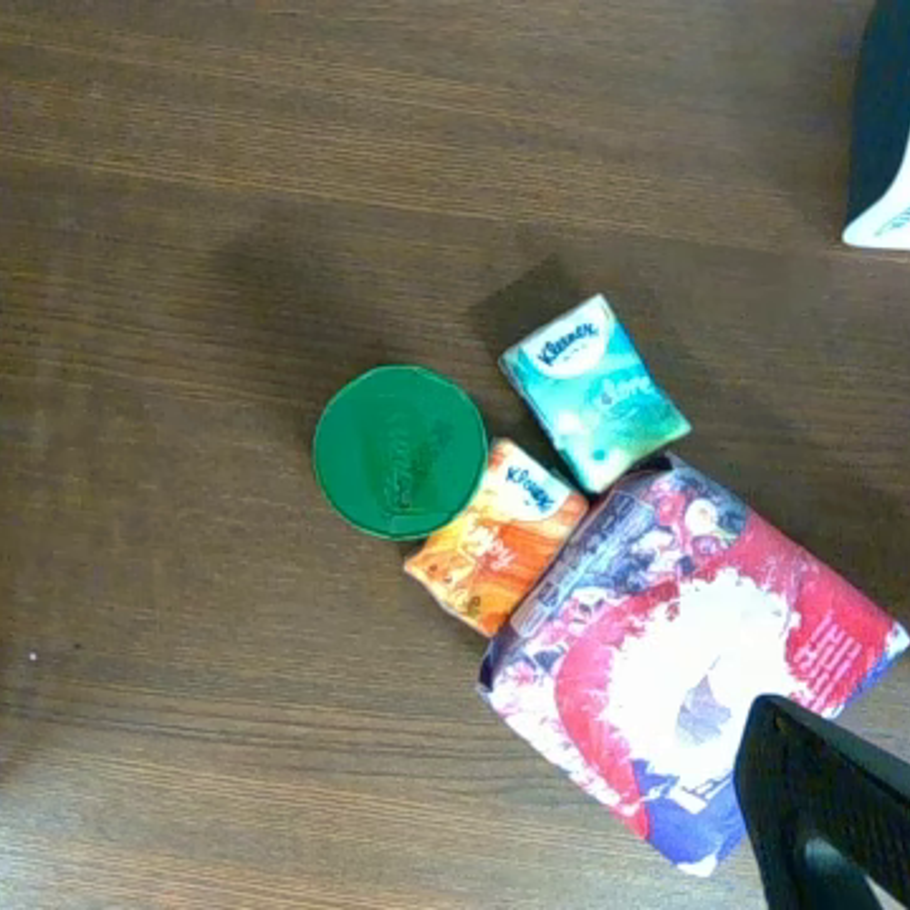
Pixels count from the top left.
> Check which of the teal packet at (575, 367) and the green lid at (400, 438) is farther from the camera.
the teal packet
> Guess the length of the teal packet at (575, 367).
7 centimeters
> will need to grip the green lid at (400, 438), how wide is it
6 centimeters
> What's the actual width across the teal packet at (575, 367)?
5 centimeters
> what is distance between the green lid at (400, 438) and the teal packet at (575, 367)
10 centimeters
